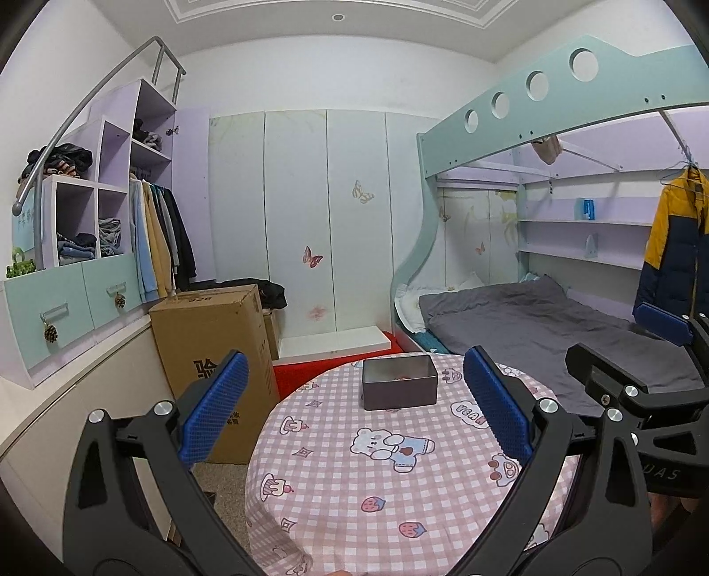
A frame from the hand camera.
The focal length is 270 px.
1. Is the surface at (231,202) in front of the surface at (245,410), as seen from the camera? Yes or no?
no
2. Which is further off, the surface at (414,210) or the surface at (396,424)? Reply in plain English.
Of the surface at (414,210) and the surface at (396,424), the one farther from the camera is the surface at (414,210).
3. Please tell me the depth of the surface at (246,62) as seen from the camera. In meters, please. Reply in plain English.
The surface at (246,62) appears at a camera distance of 1.36 metres.
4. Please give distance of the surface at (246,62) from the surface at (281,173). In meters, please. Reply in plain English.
In the real scene, the surface at (246,62) and the surface at (281,173) are separated by 0.93 metres, point to point.
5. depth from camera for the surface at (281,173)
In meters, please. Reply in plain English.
The z-distance from the camera to the surface at (281,173) is 1.54 metres.
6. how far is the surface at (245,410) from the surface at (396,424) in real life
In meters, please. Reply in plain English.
The direct distance between the surface at (396,424) and the surface at (245,410) works out to 0.82 metres.
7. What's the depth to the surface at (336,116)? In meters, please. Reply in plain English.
From where the picture was taken, the surface at (336,116) is about 1.55 metres away.
